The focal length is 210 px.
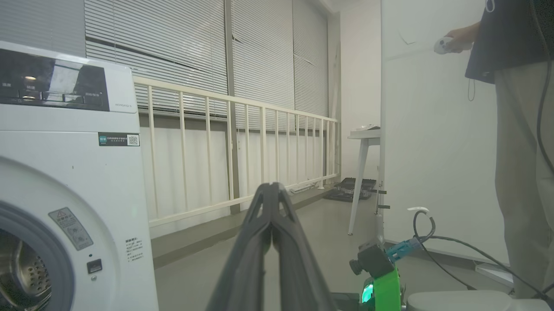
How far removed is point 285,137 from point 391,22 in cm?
107.7

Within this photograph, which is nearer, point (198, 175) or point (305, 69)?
point (198, 175)

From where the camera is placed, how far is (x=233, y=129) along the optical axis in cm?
147.3

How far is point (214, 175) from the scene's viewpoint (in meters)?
1.453

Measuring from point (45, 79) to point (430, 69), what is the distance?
139.9cm

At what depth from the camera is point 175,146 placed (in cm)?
127.4

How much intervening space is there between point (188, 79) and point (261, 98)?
24.54 inches

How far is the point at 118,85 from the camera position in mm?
377

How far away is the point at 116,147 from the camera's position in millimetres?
367

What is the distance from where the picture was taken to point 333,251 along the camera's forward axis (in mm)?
1246

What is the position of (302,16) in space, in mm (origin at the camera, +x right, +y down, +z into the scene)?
(267, -1363, 2139)

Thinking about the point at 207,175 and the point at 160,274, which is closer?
the point at 160,274

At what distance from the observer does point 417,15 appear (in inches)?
42.41

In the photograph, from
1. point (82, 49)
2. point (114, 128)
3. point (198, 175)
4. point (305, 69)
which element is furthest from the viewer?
point (305, 69)

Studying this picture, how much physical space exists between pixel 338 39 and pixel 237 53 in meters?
1.578

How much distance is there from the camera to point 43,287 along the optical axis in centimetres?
30.3

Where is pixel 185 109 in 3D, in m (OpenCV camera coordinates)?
(-0.533, -0.245, 1.255)
